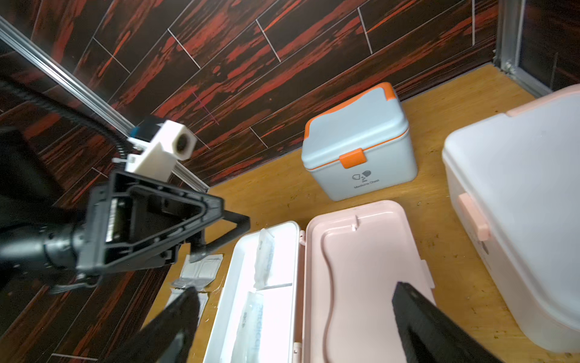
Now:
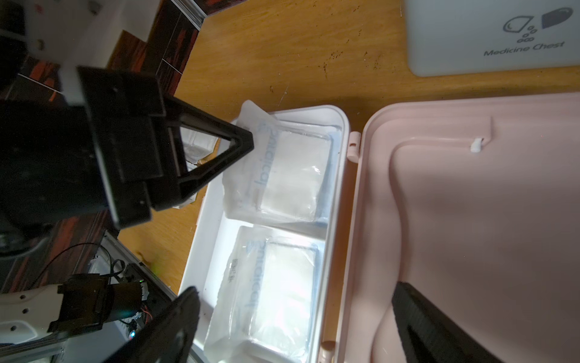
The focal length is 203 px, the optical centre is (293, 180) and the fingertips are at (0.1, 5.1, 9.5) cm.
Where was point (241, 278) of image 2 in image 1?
[249, 327]
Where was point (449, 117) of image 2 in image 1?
[339, 218]
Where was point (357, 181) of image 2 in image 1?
[305, 254]
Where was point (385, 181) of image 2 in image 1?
[320, 253]
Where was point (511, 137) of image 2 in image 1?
[363, 221]
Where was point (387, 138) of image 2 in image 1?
[318, 232]
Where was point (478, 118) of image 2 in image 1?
[351, 216]
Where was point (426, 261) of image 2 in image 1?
[343, 288]
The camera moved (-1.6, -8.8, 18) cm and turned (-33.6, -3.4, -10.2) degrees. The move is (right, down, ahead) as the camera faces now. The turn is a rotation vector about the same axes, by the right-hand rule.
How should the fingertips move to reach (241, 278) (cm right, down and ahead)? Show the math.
In image 1: (249, 327)
Lens distortion: small
With the camera's turn undone = (249, 327) rotated by (33.6, 3.4, 10.2) degrees = (258, 181)
Disparity in y = 181 − 278 = -97 px
Pixels from centre = 181 − 180 = 1 px
Depth = (focal length × move down − pixels from centre × move ahead) ÷ disparity = (203 × (-8.8) − 1 × 18) ÷ (-97) = (-1786.4 − 18) ÷ (-97) = -1804.4 ÷ (-97) = 18.6 cm
Right of the camera ≈ -4.8 cm
Down from the camera ≈ 8.5 cm
From the fingertips = (right, down, depth) − fingertips = (-4.8, 8.5, 18.6) − (0.1, 5.1, 9.5) = (-4.9, 3.4, 9.1) cm
If I closed now, would that point be between the fingertips? no
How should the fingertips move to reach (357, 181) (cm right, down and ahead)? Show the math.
In image 1: (305, 254)
Lens distortion: small, but non-square pixels can throw off triangulation
Depth by eye ≈ 15.9 cm
Right of the camera = (x − centre x) × depth ÷ focal length = (357 − 293) × 15.9 ÷ 203 = 5.0 cm
Down from the camera = (y − centre y) × depth ÷ focal length = (181 − 180) × 15.9 ÷ 203 = 0.1 cm
From the fingertips = (right, down, depth) − fingertips = (5.0, 0.1, 15.9) − (0.1, 5.1, 9.5) = (4.9, -5.0, 6.4) cm
If I closed now, would that point be between the fingertips? no
